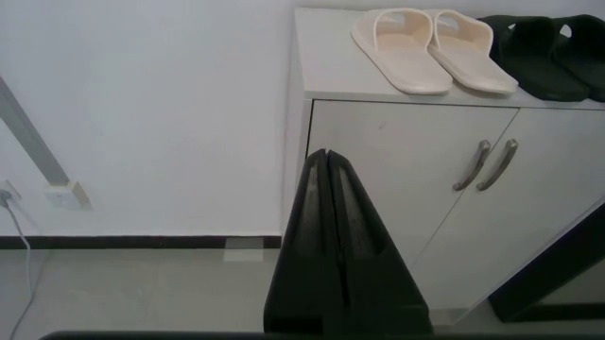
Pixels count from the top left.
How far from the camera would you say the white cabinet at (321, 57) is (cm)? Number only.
32.4
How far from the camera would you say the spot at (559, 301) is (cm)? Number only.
70.7
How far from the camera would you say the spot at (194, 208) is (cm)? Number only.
73.8
